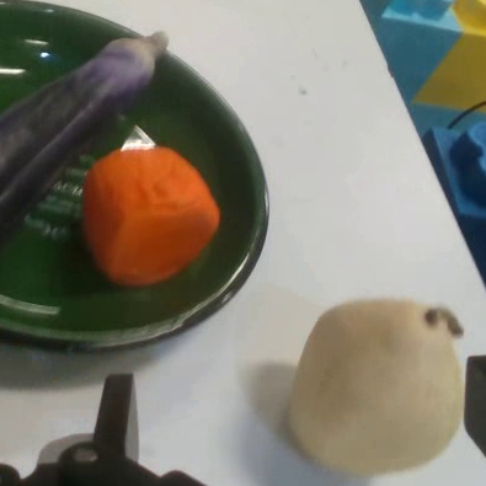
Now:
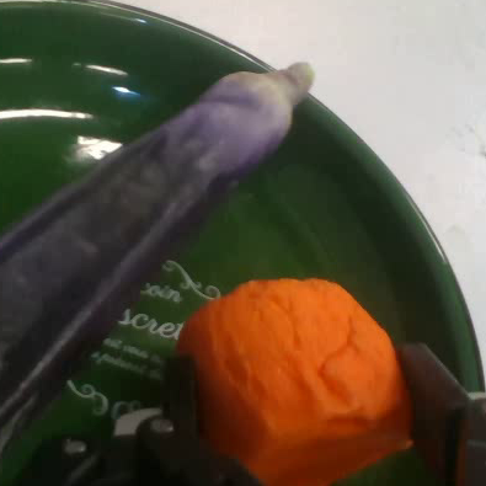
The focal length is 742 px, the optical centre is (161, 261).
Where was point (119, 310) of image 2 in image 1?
[51, 174]
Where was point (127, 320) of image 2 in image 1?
[59, 186]
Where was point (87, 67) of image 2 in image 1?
[26, 41]
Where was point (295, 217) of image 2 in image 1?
[164, 128]
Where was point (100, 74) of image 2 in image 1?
[34, 45]
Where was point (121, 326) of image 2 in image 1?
[56, 189]
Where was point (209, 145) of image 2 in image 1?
[102, 81]
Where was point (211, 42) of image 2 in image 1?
[103, 22]
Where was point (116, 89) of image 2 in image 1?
[46, 54]
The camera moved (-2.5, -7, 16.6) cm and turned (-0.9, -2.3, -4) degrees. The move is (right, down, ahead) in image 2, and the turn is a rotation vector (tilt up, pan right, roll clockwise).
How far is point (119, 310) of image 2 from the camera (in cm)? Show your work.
In image 1: (51, 174)
Lens distortion: small
Without the rotation = (51, 174) rotated by (0.9, 2.3, 4) degrees = (88, 156)
Shift in y = 156 − 310 = -154 px
Pixels from centre = 156 − 261 = -105 px
Depth = (focal length × move down − pixels from centre × move ahead) ÷ shift = (742 × (-7) − (-105) × 16.6) ÷ (-154) = (-5194 − (-1743)) ÷ (-154) = -3451 ÷ (-154) = 22.4 cm
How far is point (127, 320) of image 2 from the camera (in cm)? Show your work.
In image 1: (59, 186)
Lens distortion: small
Without the rotation = (59, 186) rotated by (0.9, 2.3, 4) degrees = (95, 169)
Shift in y = 169 − 320 = -151 px
Pixels from centre = 169 − 261 = -92 px
Depth = (focal length × move down − pixels from centre × move ahead) ÷ shift = (742 × (-7) − (-92) × 16.6) ÷ (-151) = (-5194 − (-1527.2)) ÷ (-151) = -3666.8 ÷ (-151) = 24.3 cm
